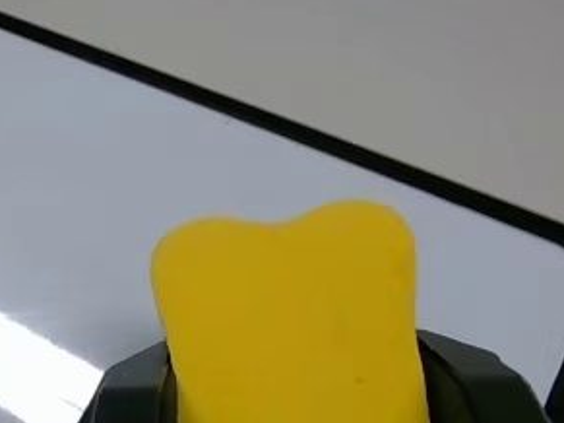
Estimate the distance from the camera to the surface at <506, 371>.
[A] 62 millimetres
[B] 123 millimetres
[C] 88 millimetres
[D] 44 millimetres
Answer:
[C]
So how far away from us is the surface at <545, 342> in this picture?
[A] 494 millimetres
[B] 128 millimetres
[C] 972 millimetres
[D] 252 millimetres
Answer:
[B]
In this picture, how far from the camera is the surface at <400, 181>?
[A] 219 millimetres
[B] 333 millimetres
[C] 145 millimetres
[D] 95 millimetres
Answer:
[C]
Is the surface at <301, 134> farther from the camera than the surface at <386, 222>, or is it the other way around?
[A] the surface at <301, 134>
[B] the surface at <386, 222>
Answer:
[A]
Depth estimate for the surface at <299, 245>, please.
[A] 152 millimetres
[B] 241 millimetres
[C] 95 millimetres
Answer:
[C]
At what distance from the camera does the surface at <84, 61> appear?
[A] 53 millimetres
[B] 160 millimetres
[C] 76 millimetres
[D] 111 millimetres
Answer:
[B]
